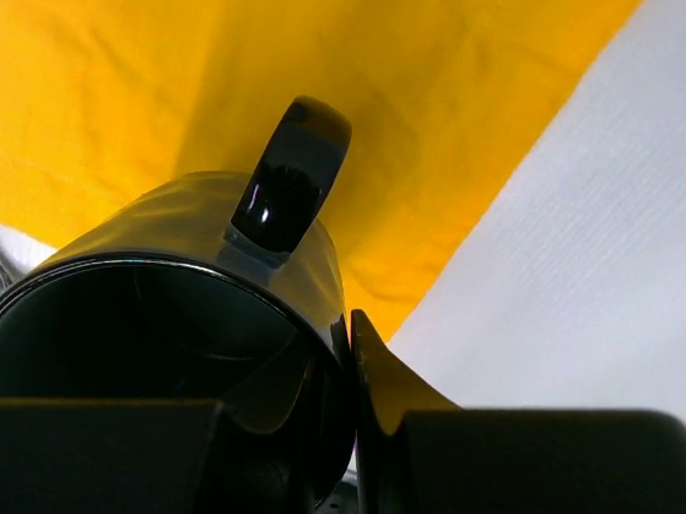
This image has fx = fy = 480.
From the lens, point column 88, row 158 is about 0.206 m away.
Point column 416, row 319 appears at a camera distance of 0.240 m.
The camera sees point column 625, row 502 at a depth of 0.029 m.
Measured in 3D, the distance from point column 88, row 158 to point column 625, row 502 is 0.225 m.
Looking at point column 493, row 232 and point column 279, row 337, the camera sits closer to point column 279, row 337.
